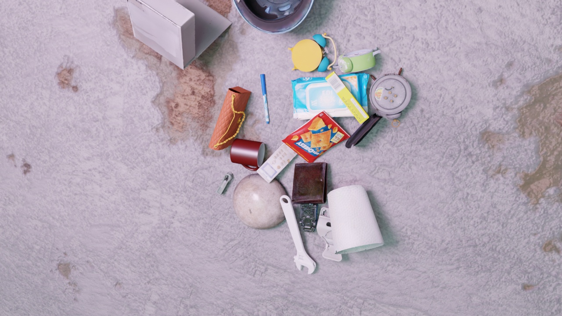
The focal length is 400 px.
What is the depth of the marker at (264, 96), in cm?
115.3
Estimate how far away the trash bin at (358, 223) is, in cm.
108.7
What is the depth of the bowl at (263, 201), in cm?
119.0
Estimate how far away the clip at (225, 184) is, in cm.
123.7
